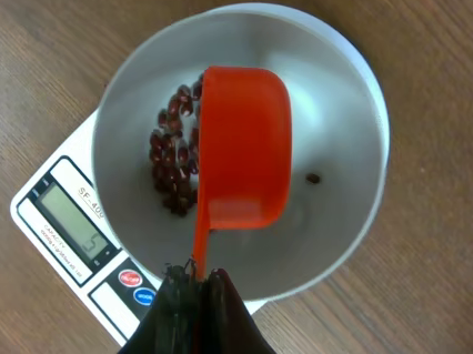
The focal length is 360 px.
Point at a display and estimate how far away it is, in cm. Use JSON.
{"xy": [54, 200], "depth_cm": 22.8}
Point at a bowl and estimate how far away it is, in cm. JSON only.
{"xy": [277, 259], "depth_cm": 17.1}
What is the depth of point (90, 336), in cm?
24.7
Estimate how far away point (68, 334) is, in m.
0.249
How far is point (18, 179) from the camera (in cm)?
25.1
